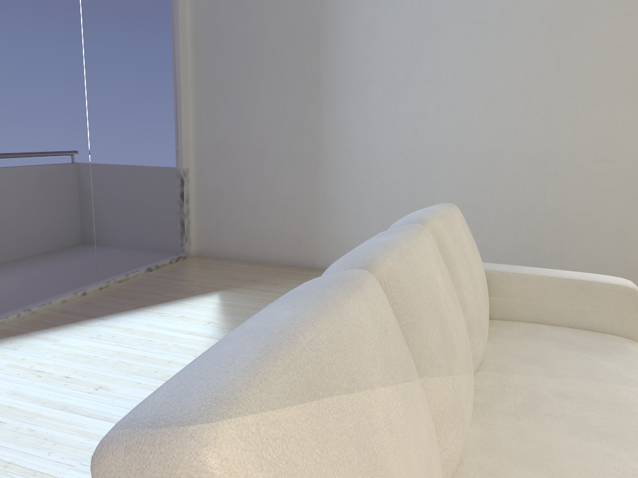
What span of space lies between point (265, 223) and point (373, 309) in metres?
3.70

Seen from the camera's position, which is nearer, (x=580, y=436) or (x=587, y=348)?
(x=580, y=436)

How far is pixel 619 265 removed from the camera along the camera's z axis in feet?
12.1

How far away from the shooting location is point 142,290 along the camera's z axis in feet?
12.5

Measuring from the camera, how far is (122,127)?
3.92 m

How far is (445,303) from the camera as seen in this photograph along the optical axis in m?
1.34

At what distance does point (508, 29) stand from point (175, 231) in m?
2.96

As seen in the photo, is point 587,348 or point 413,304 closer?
point 413,304

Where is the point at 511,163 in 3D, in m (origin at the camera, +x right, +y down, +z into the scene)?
(1.33, -0.52, 3.82)

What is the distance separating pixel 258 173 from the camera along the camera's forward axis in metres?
4.52

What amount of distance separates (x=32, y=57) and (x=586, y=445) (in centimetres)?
332

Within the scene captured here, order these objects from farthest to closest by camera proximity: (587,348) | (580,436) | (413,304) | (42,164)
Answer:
(42,164) → (587,348) → (580,436) → (413,304)

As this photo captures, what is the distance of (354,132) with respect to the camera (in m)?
4.17

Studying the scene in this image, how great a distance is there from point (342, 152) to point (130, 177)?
158 cm

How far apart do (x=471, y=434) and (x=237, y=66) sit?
3724 millimetres

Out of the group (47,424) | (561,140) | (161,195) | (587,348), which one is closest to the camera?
(587,348)

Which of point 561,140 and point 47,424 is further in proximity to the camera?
point 561,140

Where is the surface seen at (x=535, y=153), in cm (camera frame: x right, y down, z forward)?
(147, -58, 375)

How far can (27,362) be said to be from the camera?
8.59 feet

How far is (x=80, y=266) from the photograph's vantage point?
3.66 metres

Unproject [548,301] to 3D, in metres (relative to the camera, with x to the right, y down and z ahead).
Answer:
(0.90, 0.25, 2.16)

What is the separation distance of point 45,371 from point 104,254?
4.74 feet

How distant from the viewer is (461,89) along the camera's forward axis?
3849 mm
